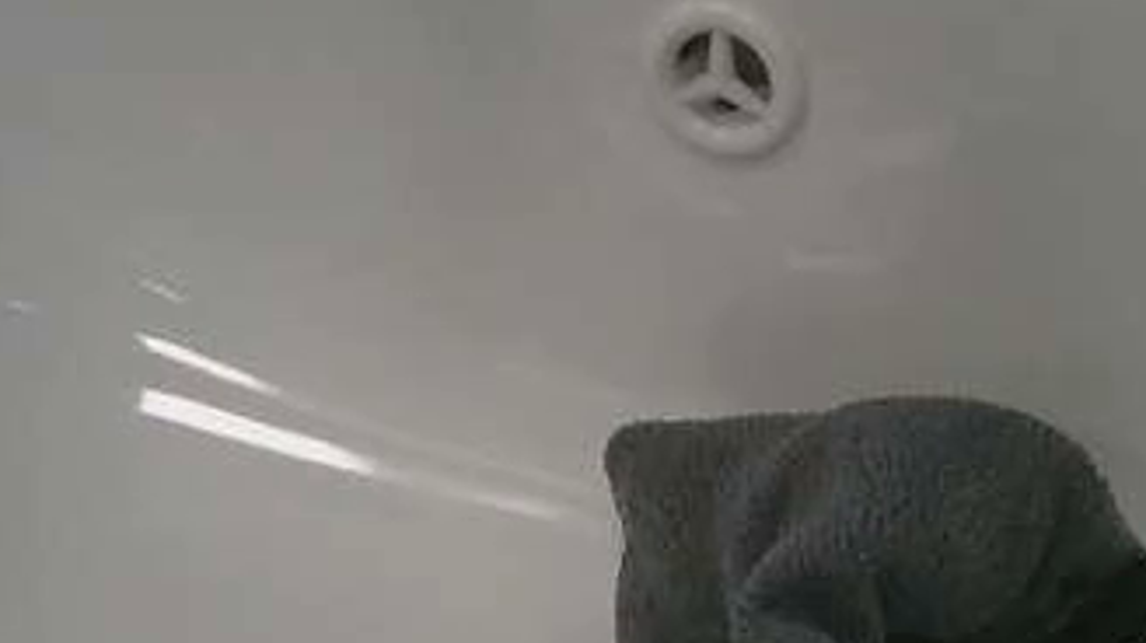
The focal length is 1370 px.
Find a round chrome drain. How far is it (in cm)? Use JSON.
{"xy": [724, 75], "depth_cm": 23.4}
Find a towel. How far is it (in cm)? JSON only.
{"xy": [826, 620], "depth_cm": 18.2}
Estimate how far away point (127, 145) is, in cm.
29.1
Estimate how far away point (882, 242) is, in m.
0.24
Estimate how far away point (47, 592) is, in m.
0.31
